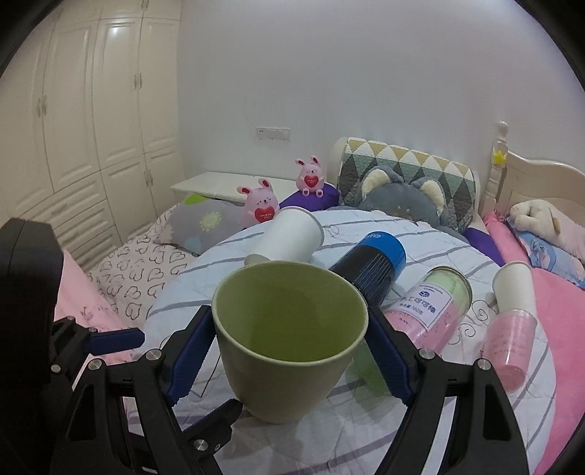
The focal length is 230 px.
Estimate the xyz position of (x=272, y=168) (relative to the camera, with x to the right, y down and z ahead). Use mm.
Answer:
(-104, -526, 1376)

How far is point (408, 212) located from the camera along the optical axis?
76.0 cm

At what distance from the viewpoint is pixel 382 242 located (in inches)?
9.04

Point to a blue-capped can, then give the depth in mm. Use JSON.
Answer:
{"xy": [373, 266], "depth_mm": 198}

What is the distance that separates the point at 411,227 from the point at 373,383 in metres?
0.32

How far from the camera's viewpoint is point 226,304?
0.12 m

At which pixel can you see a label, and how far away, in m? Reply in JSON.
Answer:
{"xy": [431, 303], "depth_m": 0.150}

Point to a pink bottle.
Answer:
(512, 339)

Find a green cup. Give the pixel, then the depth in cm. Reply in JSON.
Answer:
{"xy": [289, 339], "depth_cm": 15.0}

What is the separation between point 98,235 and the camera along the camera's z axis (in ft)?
3.90

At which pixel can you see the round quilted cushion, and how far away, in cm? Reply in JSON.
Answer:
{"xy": [354, 426], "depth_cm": 12.7}

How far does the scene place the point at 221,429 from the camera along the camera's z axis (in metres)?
0.09

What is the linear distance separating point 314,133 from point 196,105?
0.99 m

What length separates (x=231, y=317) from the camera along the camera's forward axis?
12.3 centimetres

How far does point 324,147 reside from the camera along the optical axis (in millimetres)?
1145

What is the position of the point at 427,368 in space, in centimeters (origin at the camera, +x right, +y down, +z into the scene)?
(5.1, 4.3, 6.3)

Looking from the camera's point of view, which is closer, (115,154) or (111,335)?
(111,335)

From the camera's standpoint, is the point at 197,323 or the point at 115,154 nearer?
the point at 197,323

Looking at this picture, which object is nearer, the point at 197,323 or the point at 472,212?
the point at 197,323

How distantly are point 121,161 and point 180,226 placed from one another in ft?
2.78

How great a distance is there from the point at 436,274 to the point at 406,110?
1.04m

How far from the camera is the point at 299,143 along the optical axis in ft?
3.94
